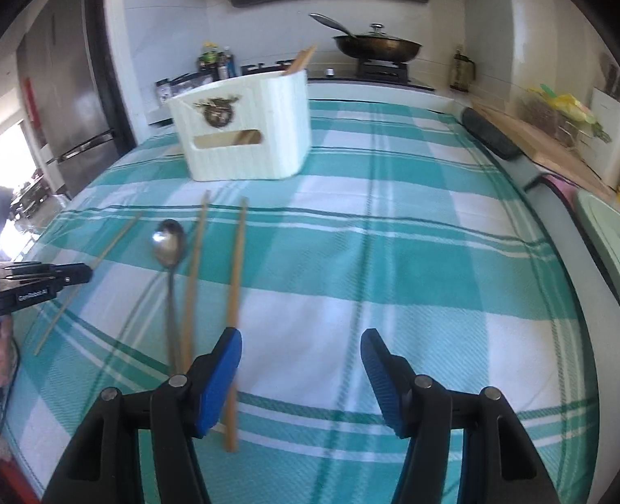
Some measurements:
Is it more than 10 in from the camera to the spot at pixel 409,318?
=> nope
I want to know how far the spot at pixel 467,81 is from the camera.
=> It's roughly 28.6 in from the lens.
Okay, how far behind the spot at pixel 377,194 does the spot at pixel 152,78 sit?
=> Approximately 15.6 in.
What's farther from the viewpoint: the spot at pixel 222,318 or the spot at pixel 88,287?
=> The spot at pixel 88,287 is the farther one.
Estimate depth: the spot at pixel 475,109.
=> Its depth is about 15.5 in.
